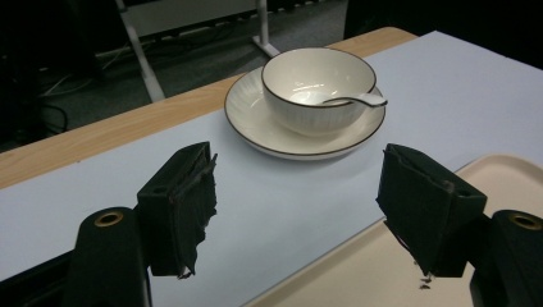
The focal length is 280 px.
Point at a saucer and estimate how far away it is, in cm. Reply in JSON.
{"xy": [268, 137], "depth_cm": 31.2}
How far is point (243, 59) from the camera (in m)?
1.783
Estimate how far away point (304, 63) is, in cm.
32.2
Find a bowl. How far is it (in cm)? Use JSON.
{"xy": [311, 74], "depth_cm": 32.7}
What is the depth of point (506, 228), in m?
0.061
